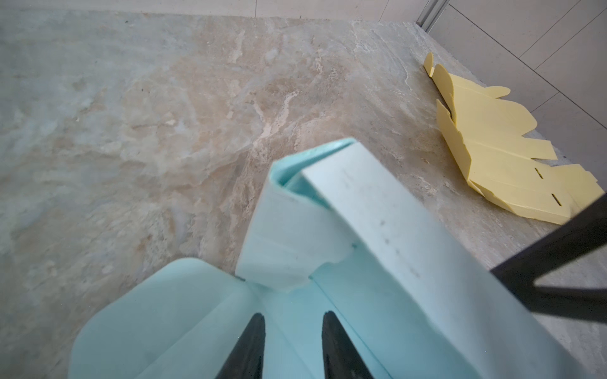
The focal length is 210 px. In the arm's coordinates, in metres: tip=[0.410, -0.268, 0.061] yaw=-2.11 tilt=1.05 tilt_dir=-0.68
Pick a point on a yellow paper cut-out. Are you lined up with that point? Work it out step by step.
Yellow paper cut-out: at (485, 124)
Where the gripper would land if lowered straight down: (270, 331)
Offset right in the picture: about 0.334 m
Offset up in the picture: about 0.275 m
Picture right, in the arm's axes = (cos(yaw), sin(yaw)) = (cos(-2.11), sin(-2.11)) = (-0.513, -0.858)
Picture up, in the arm's axes = (-sin(yaw), cos(yaw)) = (0.858, -0.513)
Move = offset right * picture right + offset up * picture up = 0.334 * (-0.513, -0.858) + 0.275 * (0.858, -0.513) = (0.065, -0.428) m
Goal = tip + move = (0.410, -0.268) + (0.065, -0.428) = (0.475, -0.696) m
Distance to move = sqrt(0.065^2 + (-0.428)^2) = 0.433 m
Lined up (within 0.02 m)? 0.433 >= 0.02, so no
